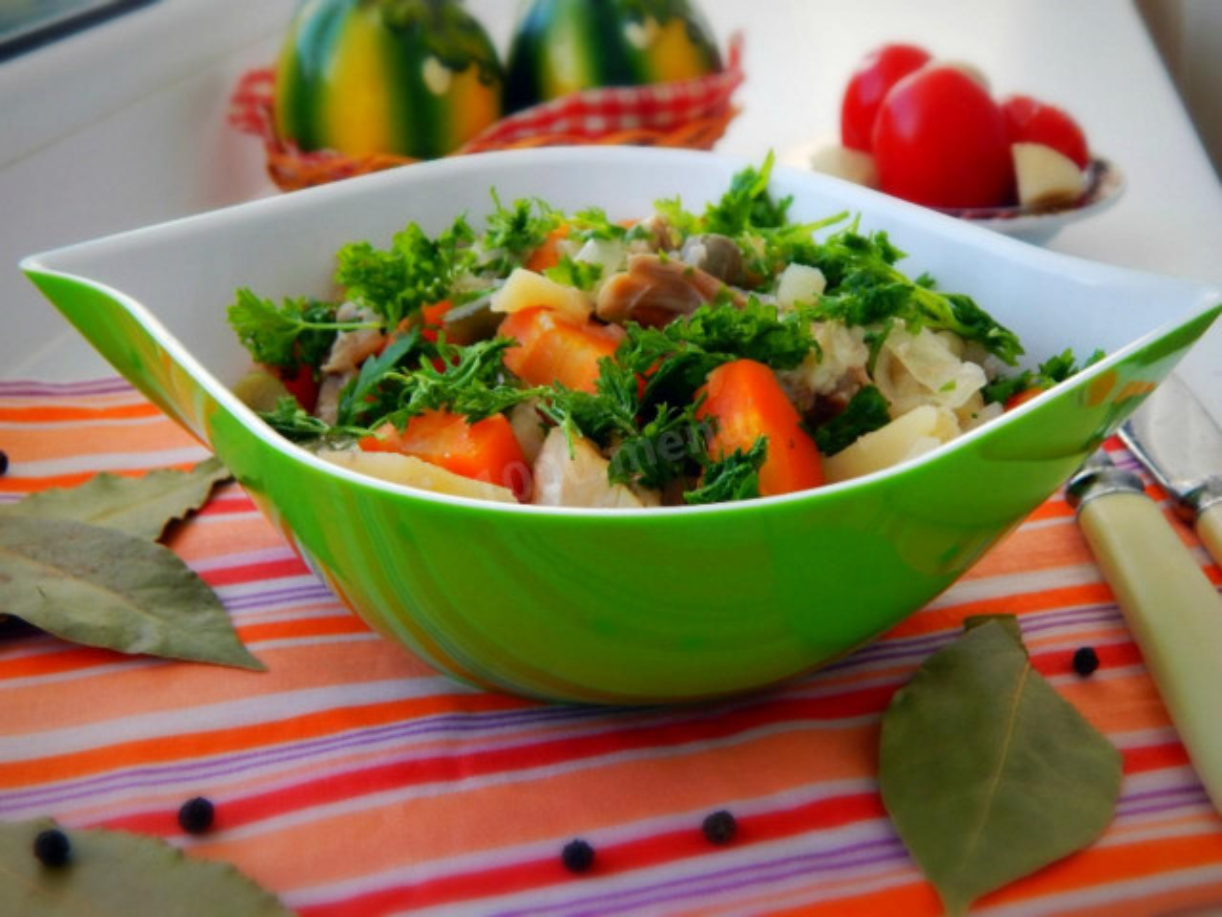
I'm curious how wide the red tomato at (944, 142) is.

5.1 cm

